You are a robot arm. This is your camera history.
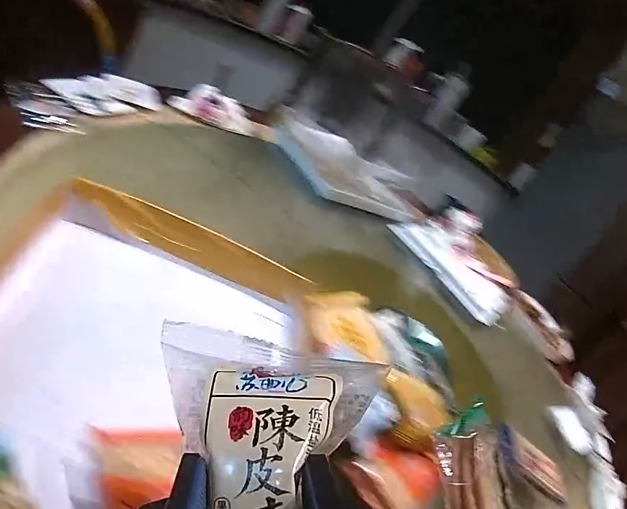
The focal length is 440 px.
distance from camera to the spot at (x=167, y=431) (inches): 9.4
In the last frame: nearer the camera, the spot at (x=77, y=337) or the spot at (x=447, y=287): spot at (x=77, y=337)
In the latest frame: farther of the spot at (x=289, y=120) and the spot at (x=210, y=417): spot at (x=289, y=120)
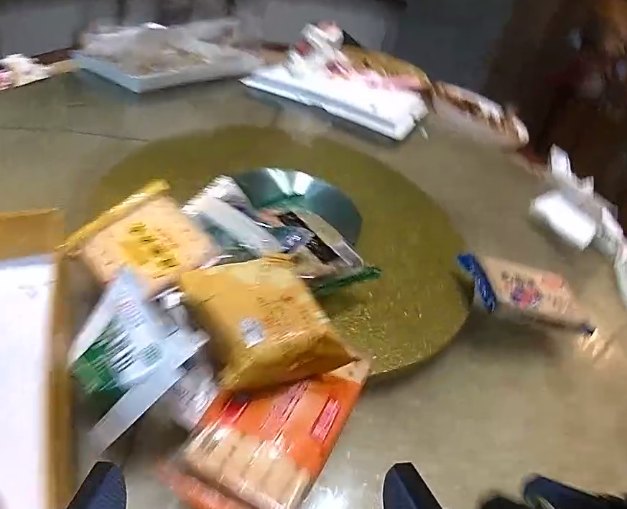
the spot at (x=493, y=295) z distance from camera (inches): 12.4
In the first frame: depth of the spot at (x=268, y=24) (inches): 58.2
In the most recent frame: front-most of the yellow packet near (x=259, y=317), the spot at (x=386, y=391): yellow packet near (x=259, y=317)
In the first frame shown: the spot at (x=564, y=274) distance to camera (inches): 63.0
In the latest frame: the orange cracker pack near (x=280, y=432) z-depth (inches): 7.1
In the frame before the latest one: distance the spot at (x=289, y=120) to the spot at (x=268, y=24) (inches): 35.3
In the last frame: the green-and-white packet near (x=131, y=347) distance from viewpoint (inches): 7.2
